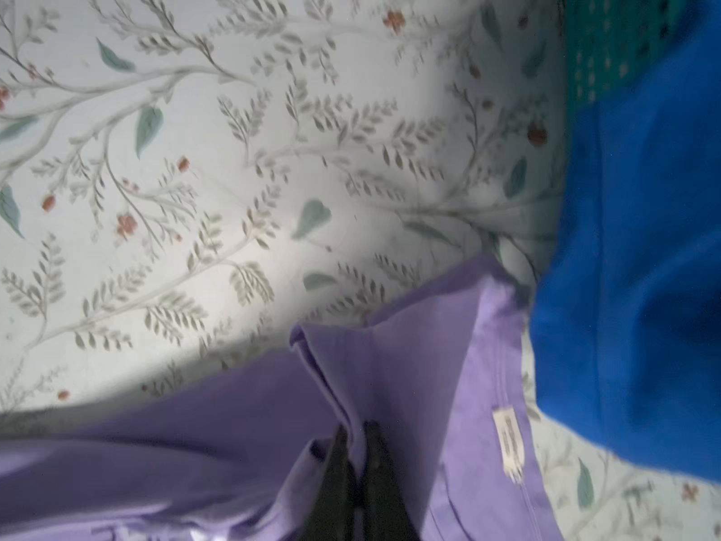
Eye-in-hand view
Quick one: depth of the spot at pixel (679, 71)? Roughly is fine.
approximately 10 cm
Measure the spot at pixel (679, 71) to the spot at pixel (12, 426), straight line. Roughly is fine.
approximately 37 cm
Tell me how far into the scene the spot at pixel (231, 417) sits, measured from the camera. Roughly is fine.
approximately 19 cm
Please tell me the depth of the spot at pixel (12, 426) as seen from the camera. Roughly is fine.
approximately 19 cm
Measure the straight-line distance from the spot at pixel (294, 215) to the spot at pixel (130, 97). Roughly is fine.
approximately 12 cm
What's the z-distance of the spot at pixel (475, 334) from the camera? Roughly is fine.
approximately 21 cm
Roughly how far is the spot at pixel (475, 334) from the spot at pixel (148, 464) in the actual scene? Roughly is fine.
approximately 22 cm
